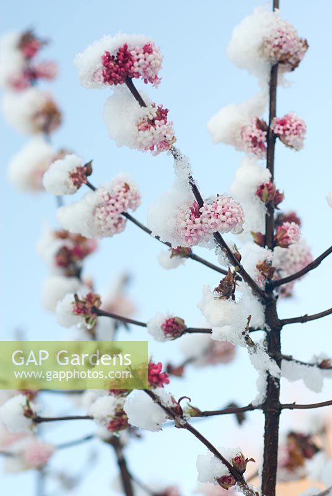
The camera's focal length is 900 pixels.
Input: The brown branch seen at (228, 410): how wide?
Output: approx. 0.5 cm
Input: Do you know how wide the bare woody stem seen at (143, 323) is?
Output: approx. 0.4 cm
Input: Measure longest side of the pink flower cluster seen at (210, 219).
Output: approx. 4.3 cm
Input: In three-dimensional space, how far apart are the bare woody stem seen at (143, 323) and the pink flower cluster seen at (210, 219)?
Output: approx. 20.0 cm
